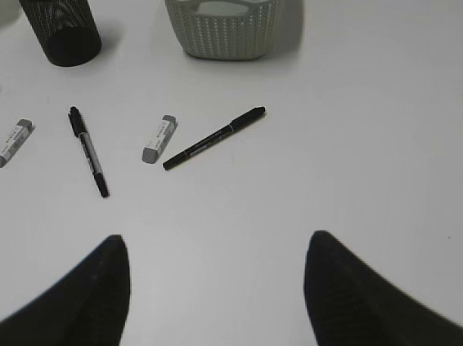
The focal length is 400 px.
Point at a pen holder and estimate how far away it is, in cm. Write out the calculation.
Pixel: (63, 24)
Edge pixels: (37, 38), (91, 13)
Size in the image = √((91 - 37)² + (38 - 13)²) = 60 px
True size ≈ 7.5 cm
Depth = focal length · true size / size in the image = 400 · 7.5 / 60 = 50.0 cm
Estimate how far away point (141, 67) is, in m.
0.529
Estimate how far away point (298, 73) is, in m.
0.506
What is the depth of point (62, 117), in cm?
48.5
